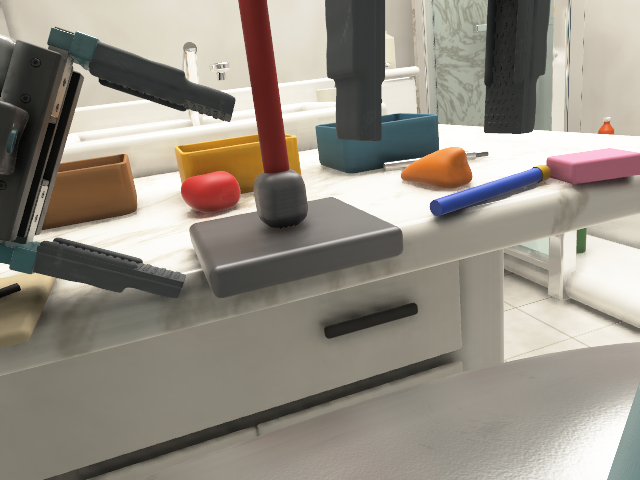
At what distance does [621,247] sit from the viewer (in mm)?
2265

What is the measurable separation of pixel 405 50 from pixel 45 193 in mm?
2923

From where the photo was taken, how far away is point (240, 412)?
2.068 feet

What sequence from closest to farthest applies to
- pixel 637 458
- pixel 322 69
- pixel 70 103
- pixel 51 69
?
pixel 637 458 → pixel 51 69 → pixel 70 103 → pixel 322 69

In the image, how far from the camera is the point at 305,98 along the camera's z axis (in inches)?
54.07

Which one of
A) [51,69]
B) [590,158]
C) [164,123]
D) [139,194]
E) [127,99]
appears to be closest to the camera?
[51,69]

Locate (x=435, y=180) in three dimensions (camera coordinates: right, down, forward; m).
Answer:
(0.100, -0.052, 0.436)

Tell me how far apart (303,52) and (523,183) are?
2534 mm

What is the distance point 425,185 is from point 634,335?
174.2cm

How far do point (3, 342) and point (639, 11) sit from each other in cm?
316.8

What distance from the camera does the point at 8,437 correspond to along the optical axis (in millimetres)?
542

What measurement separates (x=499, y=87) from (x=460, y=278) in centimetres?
48.3

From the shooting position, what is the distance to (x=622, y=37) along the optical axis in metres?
2.678

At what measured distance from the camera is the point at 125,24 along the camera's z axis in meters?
2.410

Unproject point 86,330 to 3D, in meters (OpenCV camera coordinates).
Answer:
(-0.134, 0.052, 0.290)

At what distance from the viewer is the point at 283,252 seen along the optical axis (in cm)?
26.4

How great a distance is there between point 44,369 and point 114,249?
0.254 metres

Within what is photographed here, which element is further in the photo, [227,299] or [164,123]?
[164,123]

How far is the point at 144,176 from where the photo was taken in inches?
28.57

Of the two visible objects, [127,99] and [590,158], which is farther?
[127,99]

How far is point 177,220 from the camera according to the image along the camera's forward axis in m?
0.439

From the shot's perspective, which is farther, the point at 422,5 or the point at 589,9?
the point at 589,9

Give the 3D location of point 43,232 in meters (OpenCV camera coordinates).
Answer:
(-0.250, -0.007, 0.456)
